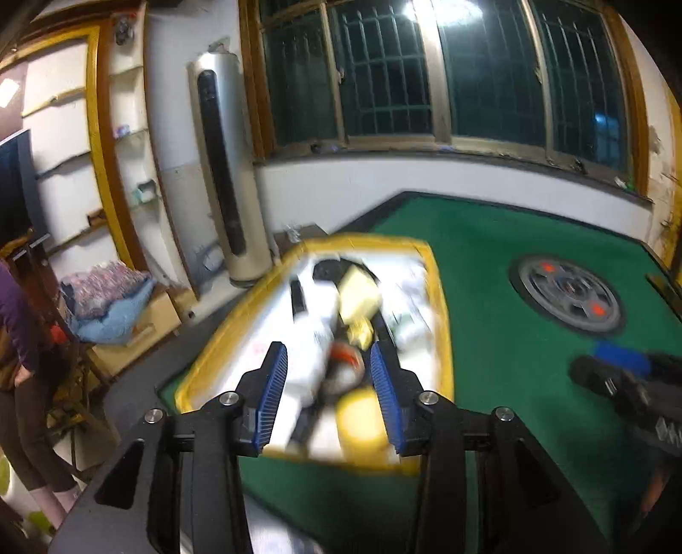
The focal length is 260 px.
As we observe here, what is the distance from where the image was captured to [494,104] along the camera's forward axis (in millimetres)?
1029

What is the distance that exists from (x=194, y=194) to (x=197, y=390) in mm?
2063

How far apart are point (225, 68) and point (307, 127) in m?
0.819

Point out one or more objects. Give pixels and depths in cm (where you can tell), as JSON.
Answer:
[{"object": "white bottle", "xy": [315, 353], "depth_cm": 17.0}, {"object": "yellow ball", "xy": [357, 415], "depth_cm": 14.5}, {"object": "yellow-rimmed tray", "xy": [442, 307], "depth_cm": 20.8}, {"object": "tape roll", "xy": [346, 362], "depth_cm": 19.4}, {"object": "tall standing air conditioner", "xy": [226, 170], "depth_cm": 160.9}, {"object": "person", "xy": [17, 340]}]

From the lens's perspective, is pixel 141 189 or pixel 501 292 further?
pixel 141 189

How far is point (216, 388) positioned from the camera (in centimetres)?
19.8

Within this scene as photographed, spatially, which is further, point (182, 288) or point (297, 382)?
point (182, 288)

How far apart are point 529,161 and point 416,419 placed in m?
1.473

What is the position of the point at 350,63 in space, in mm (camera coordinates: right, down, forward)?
(152, -1502, 1360)

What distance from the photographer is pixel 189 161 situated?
65.60 inches

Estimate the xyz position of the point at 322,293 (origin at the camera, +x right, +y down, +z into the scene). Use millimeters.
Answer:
(-6, 14, 266)

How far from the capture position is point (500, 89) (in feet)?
3.128

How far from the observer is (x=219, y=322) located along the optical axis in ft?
0.967

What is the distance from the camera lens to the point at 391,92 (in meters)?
1.358

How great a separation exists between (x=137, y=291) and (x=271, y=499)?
161.4cm

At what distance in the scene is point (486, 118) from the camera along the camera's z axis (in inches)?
43.36

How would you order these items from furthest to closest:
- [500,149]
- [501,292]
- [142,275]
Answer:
[142,275], [500,149], [501,292]

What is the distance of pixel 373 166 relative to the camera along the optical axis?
146.0 centimetres
